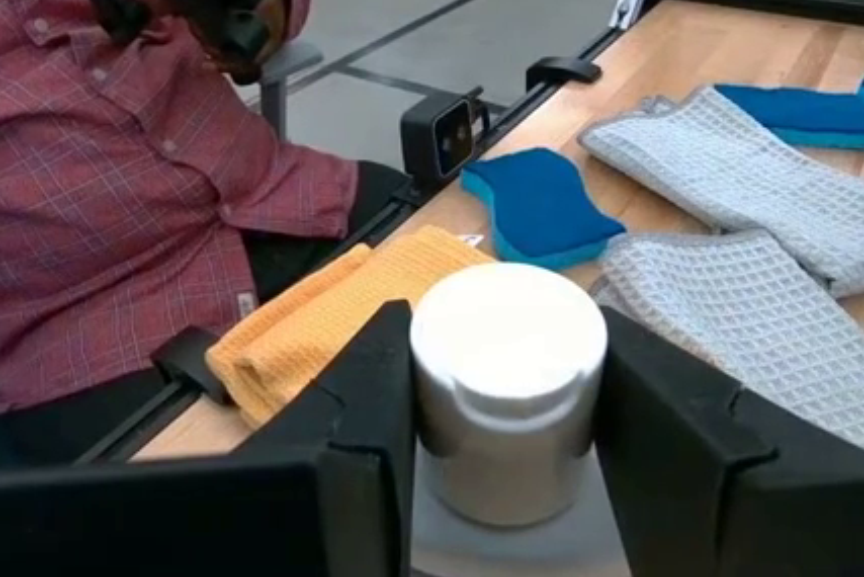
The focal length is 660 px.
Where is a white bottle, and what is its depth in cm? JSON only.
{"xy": [508, 324], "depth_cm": 9.6}
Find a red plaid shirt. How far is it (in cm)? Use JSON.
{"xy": [57, 167], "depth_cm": 58.7}
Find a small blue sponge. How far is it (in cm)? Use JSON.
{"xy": [553, 229], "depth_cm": 37.8}
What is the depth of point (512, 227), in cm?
37.9
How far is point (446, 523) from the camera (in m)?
0.102
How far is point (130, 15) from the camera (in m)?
0.566
